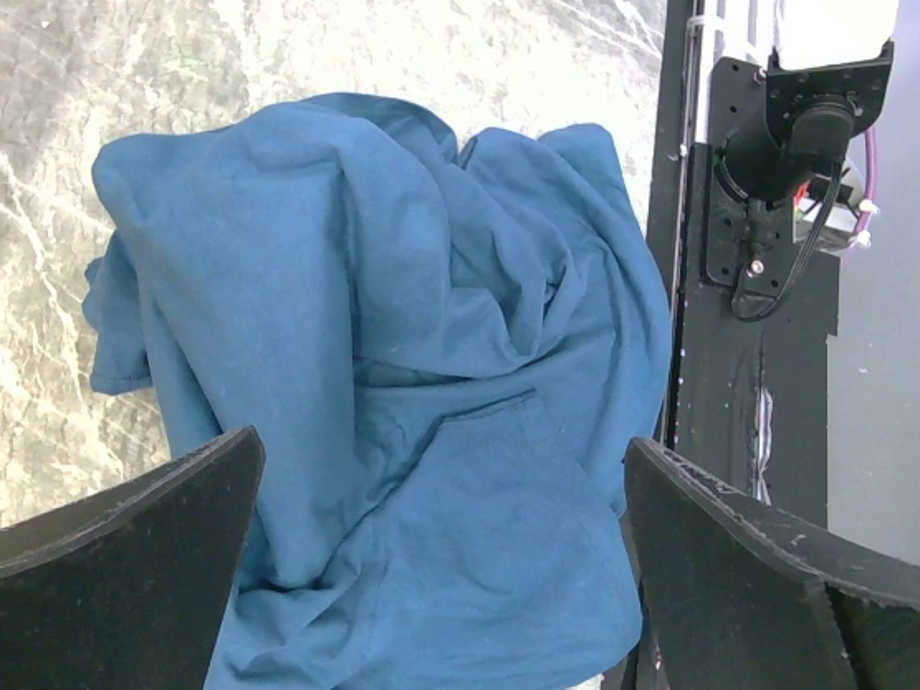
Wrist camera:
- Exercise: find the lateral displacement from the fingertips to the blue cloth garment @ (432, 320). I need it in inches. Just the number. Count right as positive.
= -0.6
